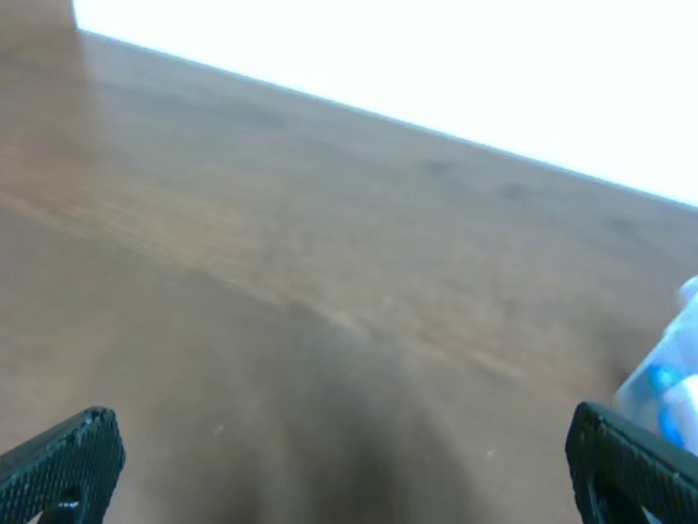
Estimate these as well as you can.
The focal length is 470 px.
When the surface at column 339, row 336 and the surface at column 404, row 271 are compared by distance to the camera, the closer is the surface at column 339, row 336.
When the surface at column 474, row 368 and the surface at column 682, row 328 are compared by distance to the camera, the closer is the surface at column 682, row 328.
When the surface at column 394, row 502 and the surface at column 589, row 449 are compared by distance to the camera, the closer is the surface at column 589, row 449.
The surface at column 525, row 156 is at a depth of 57.8 cm.
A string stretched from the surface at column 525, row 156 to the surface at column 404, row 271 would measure 29.1 cm.
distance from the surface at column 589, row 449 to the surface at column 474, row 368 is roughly 24.1 cm
